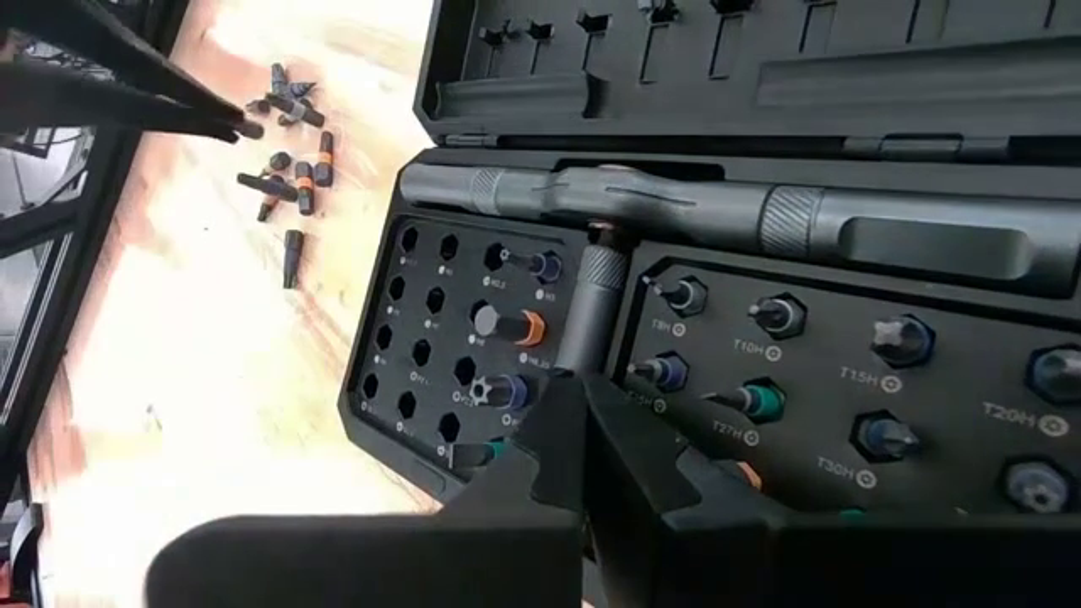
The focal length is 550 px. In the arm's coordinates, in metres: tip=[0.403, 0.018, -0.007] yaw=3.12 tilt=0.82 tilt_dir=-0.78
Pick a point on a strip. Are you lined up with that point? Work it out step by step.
Strip: pixel (595, 345)
Spot straight below the gripper: (613, 399)
Offset right in the image ≈ -0.002 m
Offset up in the image ≈ 0.011 m
Image right, in the arm's axes = (cos(yaw), sin(yaw)) = (cos(3.12), sin(3.12)) = (-1.000, 0.022)
Image up, in the arm's axes = (-sin(yaw), cos(yaw)) = (-0.022, -1.000)
Move = offset right · image right + offset up · image up = -0.002 · (-1.000, 0.022) + 0.011 · (-0.022, -1.000) = (0.002, -0.011) m
Target = tip + move = (0.403, 0.018) + (0.002, -0.011) = (0.405, 0.007) m
Distance to move = √(0.002² + (-0.011)²) = 0.011 m
Lined up (within 0.02 m)? 0.011 < 0.02, so yes
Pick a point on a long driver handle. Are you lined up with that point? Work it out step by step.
Long driver handle: pixel (762, 213)
Spot straight below the gripper: (613, 399)
Offset right in the image ≈ 0.033 m
Offset up in the image ≈ 0.034 m
Image right, in the arm's axes = (cos(yaw), sin(yaw)) = (cos(3.12), sin(3.12)) = (-1.000, 0.022)
Image up, in the arm's axes = (-sin(yaw), cos(yaw)) = (-0.022, -1.000)
Move = offset right · image right + offset up · image up = 0.033 · (-1.000, 0.022) + 0.034 · (-0.022, -1.000) = (-0.034, -0.033) m
Target = tip + move = (0.403, 0.018) + (-0.034, -0.033) = (0.369, -0.015) m
Distance to move = √((-0.034)² + (-0.033)²) = 0.047 m
Lined up (within 0.02 m)? 0.047 ≥ 0.02, so no
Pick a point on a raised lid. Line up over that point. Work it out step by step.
Raised lid: pixel (710, 49)
Spot straight below the gripper: (613, 399)
Offset right in the image ≈ 0.022 m
Offset up in the image ≈ 0.076 m
Image right, in the arm's axes = (cos(yaw), sin(yaw)) = (cos(3.12), sin(3.12)) = (-1.000, 0.022)
Image up, in the arm's axes = (-sin(yaw), cos(yaw)) = (-0.022, -1.000)
Move = offset right · image right + offset up · image up = 0.022 · (-1.000, 0.022) + 0.076 · (-0.022, -1.000) = (-0.024, -0.076) m
Target = tip + move = (0.403, 0.018) + (-0.024, -0.076) = (0.379, -0.058) m
Distance to move = √((-0.024)² + (-0.076)²) = 0.080 m
Lined up before moving (within 0.02 m)? 0.080 ≥ 0.02, so no
